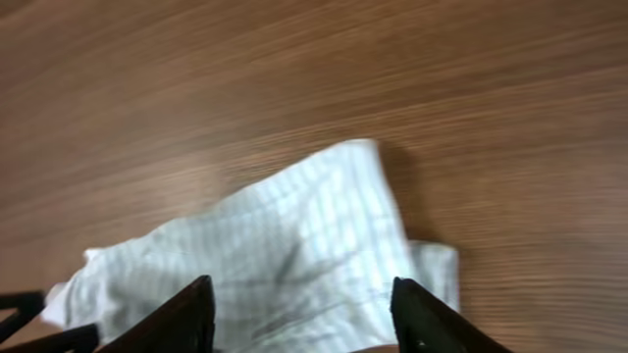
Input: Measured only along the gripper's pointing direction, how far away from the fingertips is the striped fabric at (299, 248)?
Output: ~10.8 centimeters
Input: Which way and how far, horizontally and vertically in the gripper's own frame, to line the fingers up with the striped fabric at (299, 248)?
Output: 0.8 centimeters to the left, 6.6 centimeters down
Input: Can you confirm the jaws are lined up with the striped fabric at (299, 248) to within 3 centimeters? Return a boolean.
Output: false
